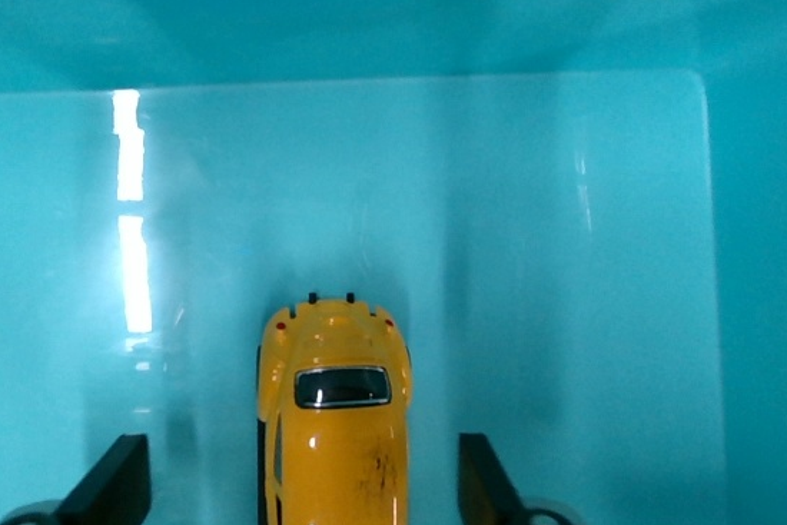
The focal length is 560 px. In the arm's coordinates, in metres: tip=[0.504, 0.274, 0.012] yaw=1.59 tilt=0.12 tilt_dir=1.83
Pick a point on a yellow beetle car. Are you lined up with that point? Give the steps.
Yellow beetle car: pixel (332, 368)
Where the gripper would land: (304, 447)
Offset right in the image: about 0.007 m
Offset up in the image: about 0.030 m
Image right, in the arm's axes = (cos(yaw), sin(yaw)) = (cos(1.59), sin(1.59)) = (-0.019, 1.000)
Image up, in the arm's axes = (-sin(yaw), cos(yaw)) = (-1.000, -0.019)
Move = offset right * image right + offset up * image up = 0.007 * (-0.019, 1.000) + 0.030 * (-1.000, -0.019) = (-0.030, 0.006) m
Goal = tip + move = (0.504, 0.274) + (-0.030, 0.006) = (0.474, 0.280) m
Length of the move = sqrt((-0.030)^2 + 0.006^2) = 0.031 m
Lined up (within 0.02 m)? 0.031 >= 0.02, so no
